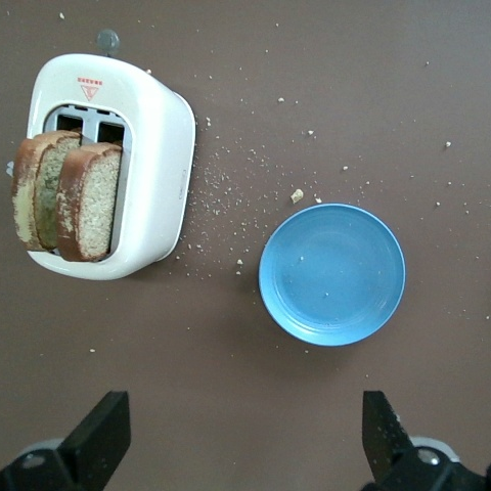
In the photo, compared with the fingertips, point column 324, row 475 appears lower.
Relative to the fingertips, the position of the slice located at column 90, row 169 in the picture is higher.
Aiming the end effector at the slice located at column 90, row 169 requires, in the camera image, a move up.
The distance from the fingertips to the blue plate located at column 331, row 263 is 0.401 m.
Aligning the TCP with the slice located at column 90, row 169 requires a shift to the left.
